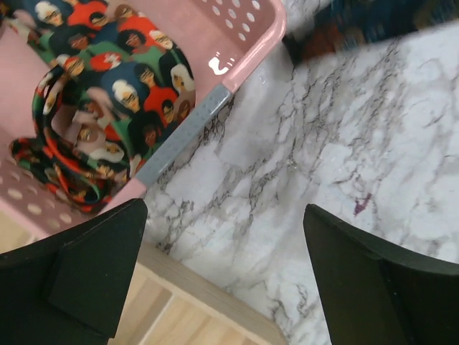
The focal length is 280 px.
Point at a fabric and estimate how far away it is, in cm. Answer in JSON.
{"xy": [123, 75], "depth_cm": 16.5}
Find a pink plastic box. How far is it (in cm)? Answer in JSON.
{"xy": [225, 37], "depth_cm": 24.8}
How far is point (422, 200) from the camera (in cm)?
29.0
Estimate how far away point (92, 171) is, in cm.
20.6
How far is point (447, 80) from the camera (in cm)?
28.4
